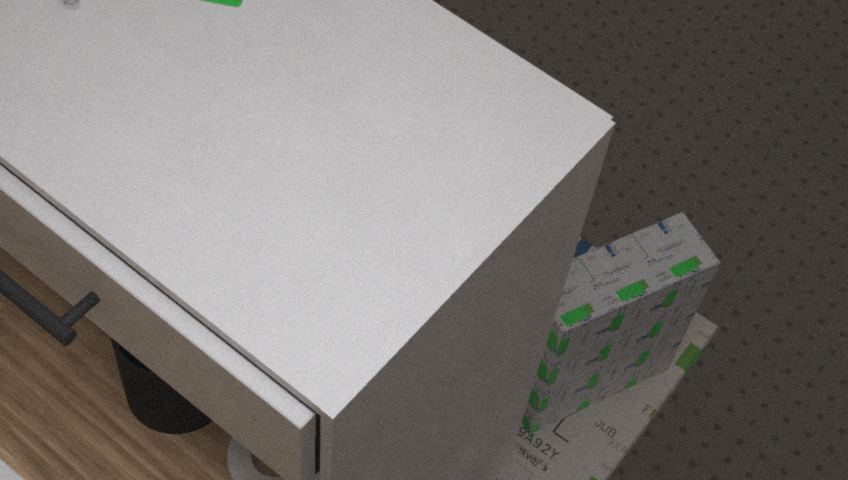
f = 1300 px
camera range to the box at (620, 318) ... 45 inches
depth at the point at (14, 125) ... 31 inches
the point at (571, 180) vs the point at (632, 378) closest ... The point at (571, 180)
